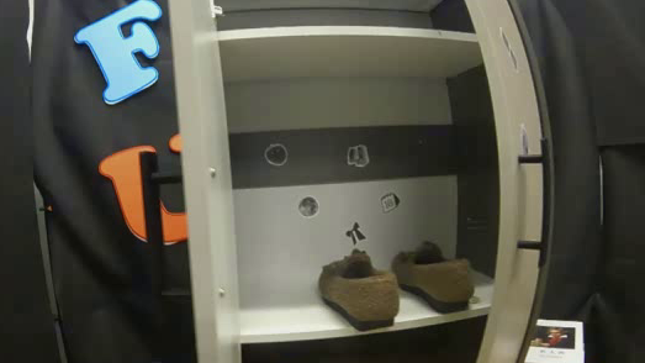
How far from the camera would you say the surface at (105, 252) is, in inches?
33 in
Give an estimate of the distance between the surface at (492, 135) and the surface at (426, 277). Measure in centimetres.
30 cm
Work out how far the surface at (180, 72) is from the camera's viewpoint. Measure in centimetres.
21 cm
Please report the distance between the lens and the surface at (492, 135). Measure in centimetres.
64 cm
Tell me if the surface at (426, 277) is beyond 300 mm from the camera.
yes
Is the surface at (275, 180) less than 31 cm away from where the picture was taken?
no
